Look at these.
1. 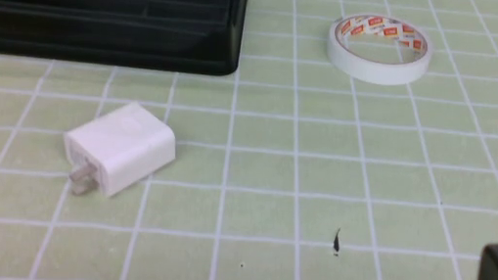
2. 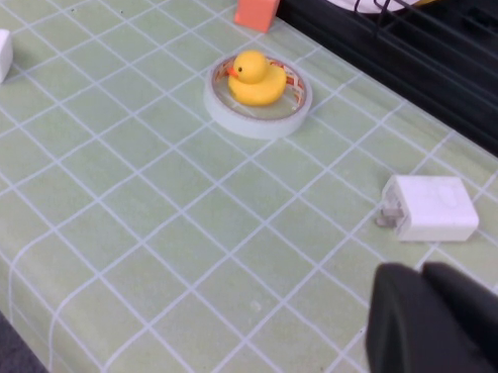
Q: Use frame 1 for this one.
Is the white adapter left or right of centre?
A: left
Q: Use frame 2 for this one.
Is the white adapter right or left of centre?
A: right
